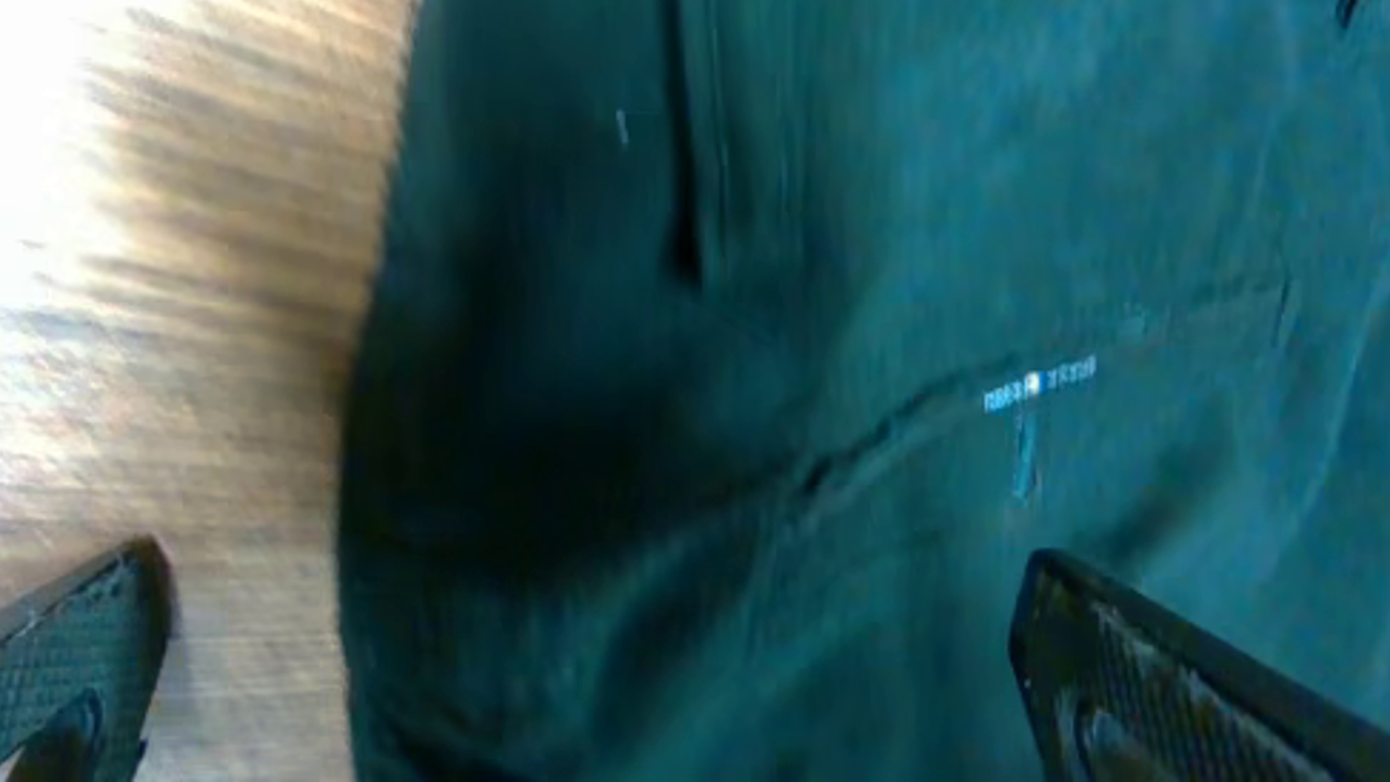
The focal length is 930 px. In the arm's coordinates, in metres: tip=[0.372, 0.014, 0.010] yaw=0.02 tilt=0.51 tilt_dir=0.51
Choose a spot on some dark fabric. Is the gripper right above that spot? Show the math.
Dark fabric: pixel (951, 158)
Going straight down, the gripper lands at: (511, 511)
Gap right in the picture ≈ 0.071 m
Gap up in the picture ≈ 0.041 m
Picture right, in the arm's axes = (cos(yaw), sin(yaw)) = (cos(0.02), sin(0.02)) = (1.000, 0.020)
Picture up, in the arm's axes = (-sin(yaw), cos(yaw)) = (-0.020, 1.000)
Move = gap right × picture right + gap up × picture up = 0.071 × (1.000, 0.020) + 0.041 × (-0.020, 1.000) = (0.070, 0.042) m
Target = tip + move = (0.372, 0.014) + (0.070, 0.042) = (0.442, 0.056) m
Distance to move = √(0.070² + 0.042²) = 0.082 m
Lined up (within 0.02 m)? 0.082 ≥ 0.02, so no
